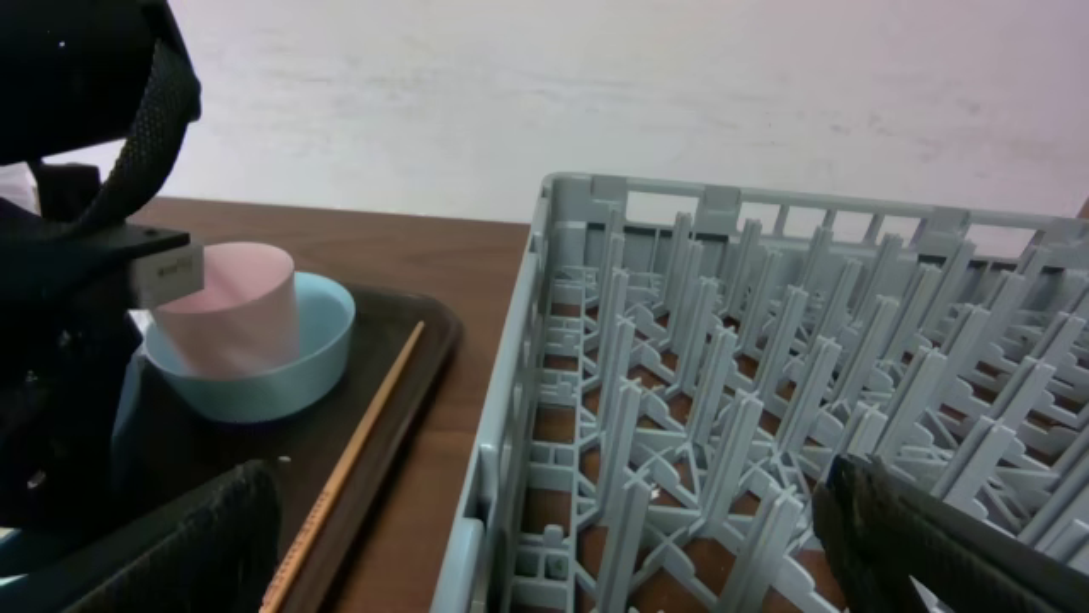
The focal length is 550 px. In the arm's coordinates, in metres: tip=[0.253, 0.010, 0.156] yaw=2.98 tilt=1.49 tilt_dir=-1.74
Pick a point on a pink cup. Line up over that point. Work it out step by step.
Pink cup: pixel (230, 307)
Where the gripper would land: below the image
Gap right in the image ≈ -0.153 m
Gap up in the image ≈ 0.174 m
Image right, in the arm's axes = (cos(yaw), sin(yaw)) = (cos(2.98), sin(2.98)) = (-0.987, 0.161)
Image up, in the arm's axes = (-sin(yaw), cos(yaw)) = (-0.161, -0.987)
Move = gap right · image right + gap up · image up = -0.153 · (-0.987, 0.161) + 0.174 · (-0.161, -0.987) = (0.123, -0.196) m
Target = tip + move = (0.253, 0.010) + (0.123, -0.196) = (0.376, -0.186) m
Length of the move = √(0.123² + (-0.196)²) = 0.231 m
Lined up before moving (within 0.02 m)? 0.231 ≥ 0.02, so no
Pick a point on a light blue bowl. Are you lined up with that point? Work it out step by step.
Light blue bowl: pixel (273, 395)
Where the gripper would land: below the image
Gap right in the image ≈ -0.146 m
Gap up in the image ≈ 0.180 m
Image right, in the arm's axes = (cos(yaw), sin(yaw)) = (cos(2.98), sin(2.98)) = (-0.987, 0.161)
Image up, in the arm's axes = (-sin(yaw), cos(yaw)) = (-0.161, -0.987)
Move = gap right · image right + gap up · image up = -0.146 · (-0.987, 0.161) + 0.180 · (-0.161, -0.987) = (0.115, -0.201) m
Target = tip + move = (0.253, 0.010) + (0.115, -0.201) = (0.368, -0.191) m
Length of the move = √(0.115² + (-0.201)²) = 0.232 m
Lined up (within 0.02 m)? 0.232 ≥ 0.02, so no
